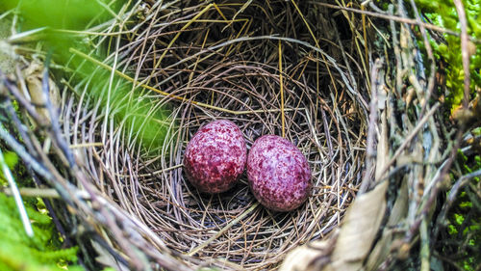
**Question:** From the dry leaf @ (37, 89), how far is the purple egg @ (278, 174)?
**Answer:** They're about 71mm apart.

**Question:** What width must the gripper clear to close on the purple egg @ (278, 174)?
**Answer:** Just about 19mm.

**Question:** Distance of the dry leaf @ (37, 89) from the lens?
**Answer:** I'd estimate 116mm.

